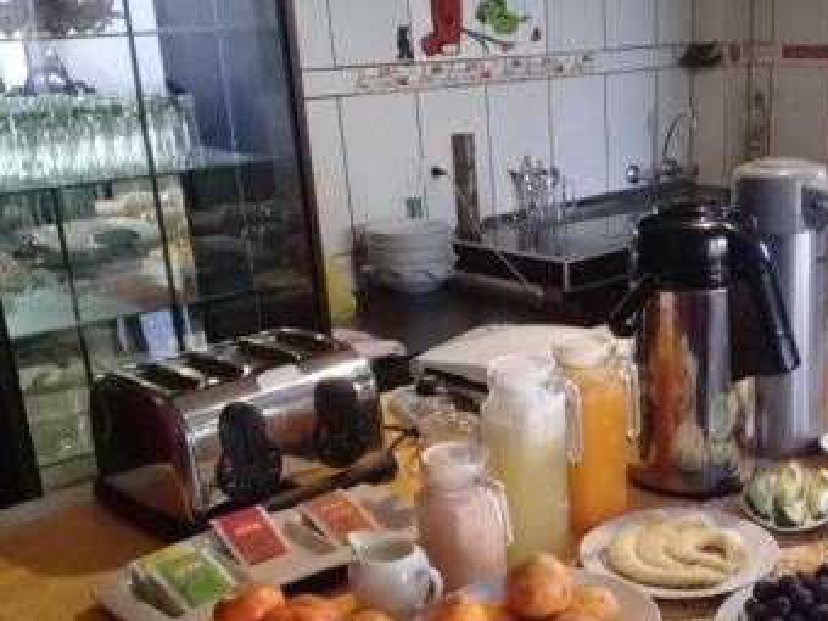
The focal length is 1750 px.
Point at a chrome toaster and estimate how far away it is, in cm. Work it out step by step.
Position in the image: (235, 427)
Edge pixels: (96, 451), (378, 403)
Size in pixels = √((378 − 96)² + (451 − 403)²) = 286 px
Real size ≈ 31.8 cm
Distance = focal length × real size ÷ size in pixels = 1750 × 31.8 ÷ 286 = 194.6 cm
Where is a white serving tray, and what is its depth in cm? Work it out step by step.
Position in the image: (269, 571)
Edge pixels: (115, 617), (407, 507)
Size in pixels = √((407 − 115)² + (617 − 507)²) = 312 px
Real size ≈ 31.7 cm
Distance = focal length × real size ÷ size in pixels = 1750 × 31.7 ÷ 312 = 177.8 cm
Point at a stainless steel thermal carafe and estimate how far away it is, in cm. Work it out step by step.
Position in the image: (804, 291)
Edge pixels: (795, 159), (795, 454)
Size in pixels = 454 − 159 = 295 px
Real size ≈ 34.2 cm
Distance = focal length × real size ÷ size in pixels = 1750 × 34.2 ÷ 295 = 202.9 cm
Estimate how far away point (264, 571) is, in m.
1.77
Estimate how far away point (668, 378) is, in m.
1.94
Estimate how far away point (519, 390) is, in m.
1.80
